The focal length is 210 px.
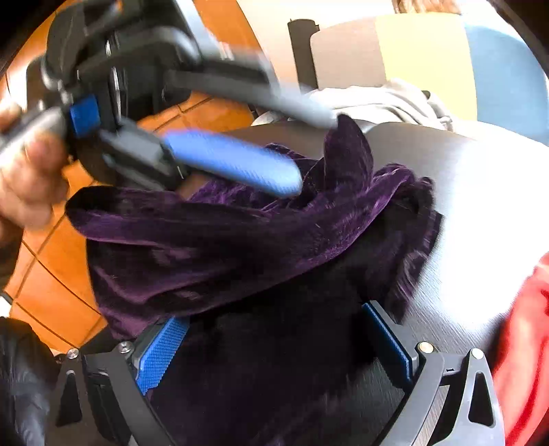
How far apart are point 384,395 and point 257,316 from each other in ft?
0.32

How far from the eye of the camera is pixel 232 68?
6.9 centimetres

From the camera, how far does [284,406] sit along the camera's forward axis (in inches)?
3.51

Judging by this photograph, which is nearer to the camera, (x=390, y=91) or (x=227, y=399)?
(x=227, y=399)

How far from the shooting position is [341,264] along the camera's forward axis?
0.14 m

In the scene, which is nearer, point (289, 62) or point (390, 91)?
point (390, 91)

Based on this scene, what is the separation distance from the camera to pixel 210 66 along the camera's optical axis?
70mm

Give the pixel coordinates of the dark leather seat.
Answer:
(463,192)

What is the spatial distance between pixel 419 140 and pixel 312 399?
34.1cm

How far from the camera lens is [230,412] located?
3.60 inches

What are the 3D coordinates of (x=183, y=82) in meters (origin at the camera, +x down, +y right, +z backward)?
(-0.082, -0.046, -0.079)

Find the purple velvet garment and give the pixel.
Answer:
(239,247)

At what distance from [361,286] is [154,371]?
0.12 meters

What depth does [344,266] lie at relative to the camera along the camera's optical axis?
13.9cm

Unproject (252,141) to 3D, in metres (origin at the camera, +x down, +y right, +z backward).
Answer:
(-0.240, -0.051, -0.465)

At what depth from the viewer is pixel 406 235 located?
133 mm

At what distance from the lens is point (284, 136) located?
41.1cm

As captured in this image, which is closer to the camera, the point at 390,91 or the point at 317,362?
the point at 317,362

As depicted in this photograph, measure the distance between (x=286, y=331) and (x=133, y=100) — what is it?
171 mm
